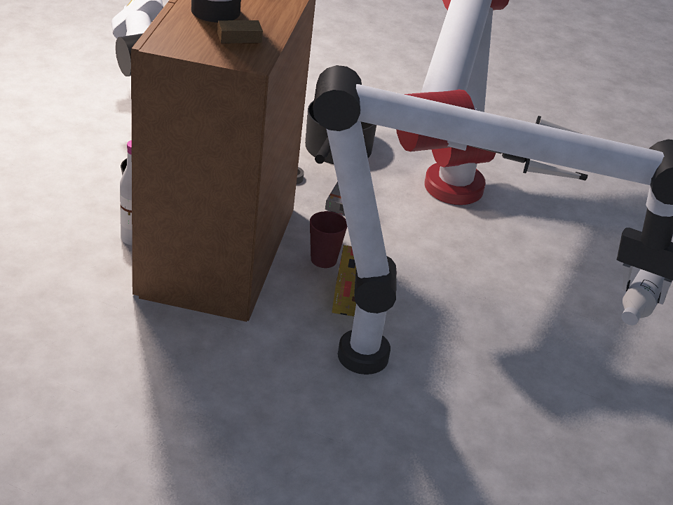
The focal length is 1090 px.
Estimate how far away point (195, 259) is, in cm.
204.5
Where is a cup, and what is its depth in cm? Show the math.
Location: (326, 238)
Edges: (328, 211), (328, 267)
Span in the image = 267 - 211 = 56 px
Actual span ≈ 11.7 cm
Depth = focal length × actual span / span in the image = 1090 × 11.7 / 56 = 227.7 cm
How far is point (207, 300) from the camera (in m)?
2.101
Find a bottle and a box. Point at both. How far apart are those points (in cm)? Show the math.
Bottle: at (641, 297), depth ≈ 190.2 cm
Box: at (240, 31), depth ≈ 185.3 cm
Gap in the image plane ≈ 83.4 cm
Depth gap = 190.2 - 185.3 = 4.9 cm
Distance = √(gap in the image plane² + depth gap²) = √(83.4² + 4.9²) = 83.5 cm
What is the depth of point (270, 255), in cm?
222.8
